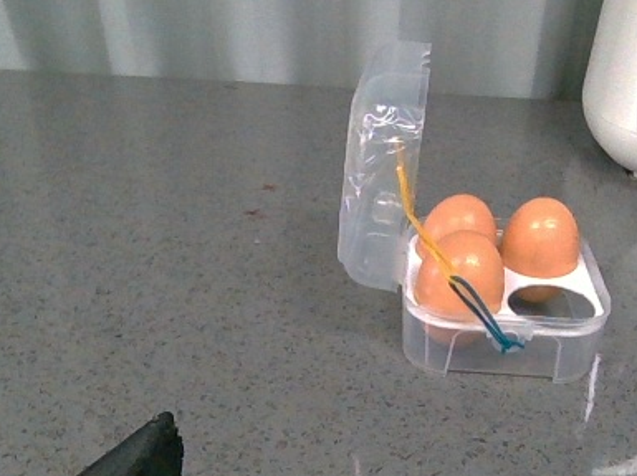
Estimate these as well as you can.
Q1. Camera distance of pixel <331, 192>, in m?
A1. 0.517 m

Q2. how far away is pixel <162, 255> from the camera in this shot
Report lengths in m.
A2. 0.430 m

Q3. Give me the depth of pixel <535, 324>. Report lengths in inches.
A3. 11.7 in

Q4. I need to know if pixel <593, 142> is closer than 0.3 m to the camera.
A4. No

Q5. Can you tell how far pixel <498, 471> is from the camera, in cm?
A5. 25.9 cm

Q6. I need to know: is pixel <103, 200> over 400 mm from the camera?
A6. Yes

